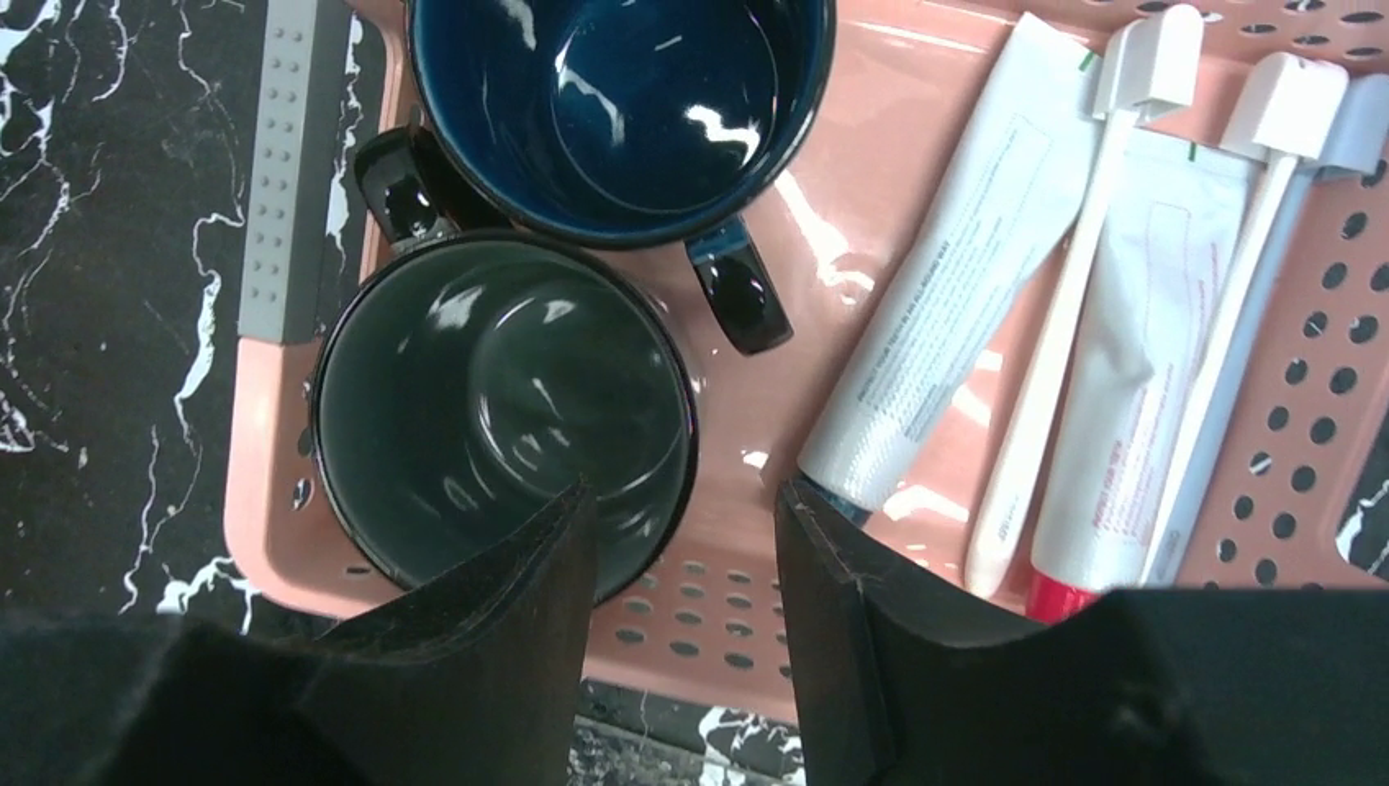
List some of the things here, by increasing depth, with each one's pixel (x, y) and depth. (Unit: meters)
- toothbrush: [1150, 66], 0.192 m
- dark green mug: [490, 369], 0.192 m
- toothbrush: [1284, 113], 0.201 m
- pink plastic basket: [705, 624], 0.201 m
- white toothpaste tube: [1016, 179], 0.214 m
- white toothpaste tube: [1168, 239], 0.215 m
- dark blue mug: [615, 125], 0.224 m

